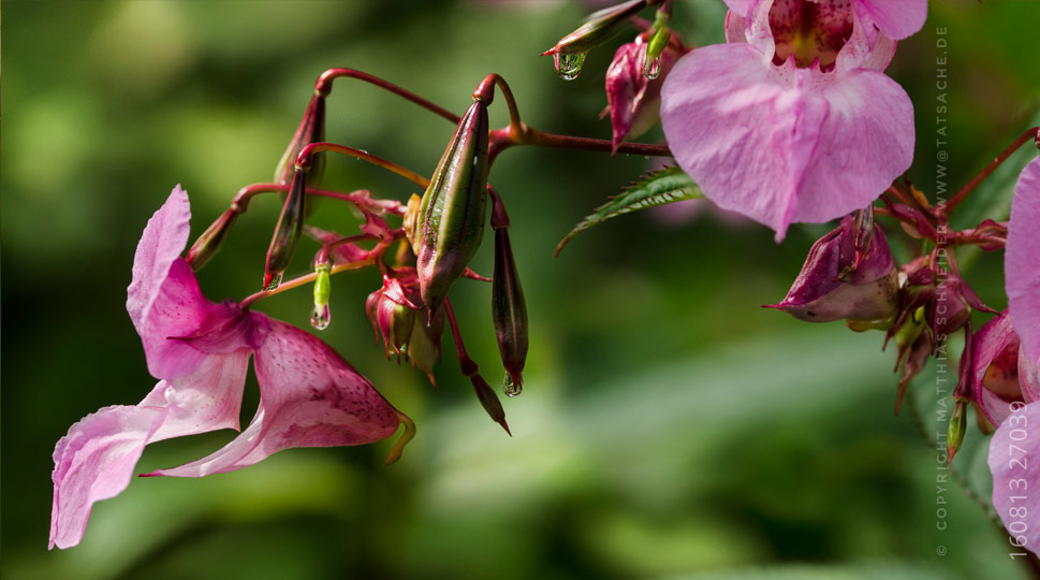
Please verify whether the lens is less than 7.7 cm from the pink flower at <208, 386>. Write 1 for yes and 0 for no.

0

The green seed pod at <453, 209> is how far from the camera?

approximately 17.0 cm

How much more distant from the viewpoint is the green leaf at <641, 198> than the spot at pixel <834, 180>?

approximately 2.9 cm

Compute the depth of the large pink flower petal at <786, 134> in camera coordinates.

approximately 16.2 cm

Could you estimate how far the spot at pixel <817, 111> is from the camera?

approximately 16.4 cm

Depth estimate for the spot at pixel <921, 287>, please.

approximately 18.1 cm

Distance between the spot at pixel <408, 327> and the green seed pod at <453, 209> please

approximately 1.9 cm

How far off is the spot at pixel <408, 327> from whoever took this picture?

approximately 18.2 cm

